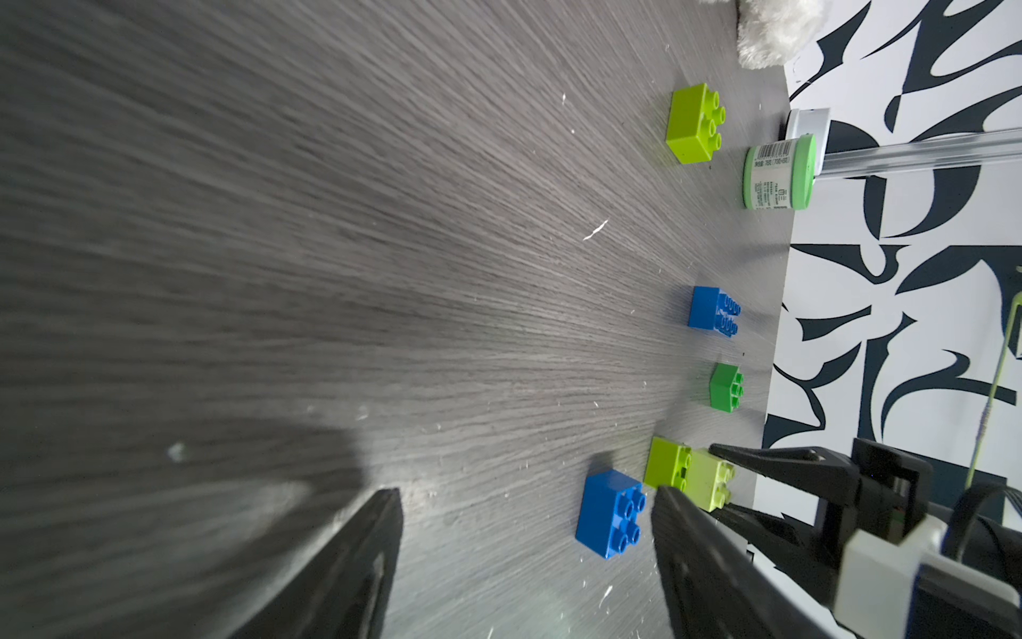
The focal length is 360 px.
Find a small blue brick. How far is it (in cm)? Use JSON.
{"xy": [608, 531], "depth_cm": 17.9}
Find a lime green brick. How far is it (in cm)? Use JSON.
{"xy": [697, 112], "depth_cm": 21.0}
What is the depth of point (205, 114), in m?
0.069
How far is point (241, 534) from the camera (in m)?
0.080
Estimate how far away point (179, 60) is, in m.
0.066
